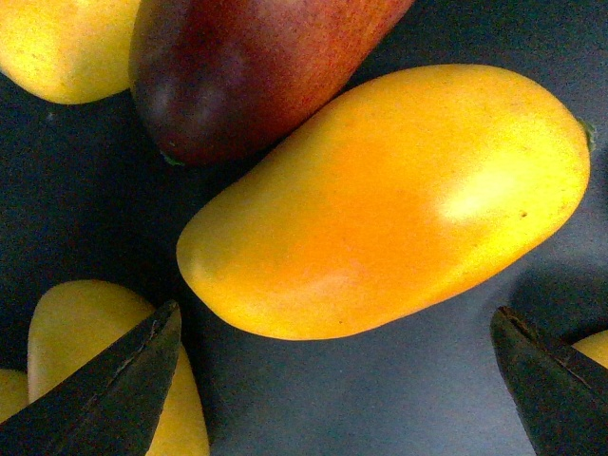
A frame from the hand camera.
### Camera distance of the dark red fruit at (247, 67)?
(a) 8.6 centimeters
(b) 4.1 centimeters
a

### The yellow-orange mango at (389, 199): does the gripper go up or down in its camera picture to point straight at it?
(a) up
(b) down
a

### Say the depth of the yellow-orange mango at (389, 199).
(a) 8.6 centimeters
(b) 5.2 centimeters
a

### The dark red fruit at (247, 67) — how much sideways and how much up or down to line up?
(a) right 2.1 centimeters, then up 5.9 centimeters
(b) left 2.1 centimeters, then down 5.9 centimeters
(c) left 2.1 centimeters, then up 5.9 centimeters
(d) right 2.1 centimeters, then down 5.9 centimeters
c

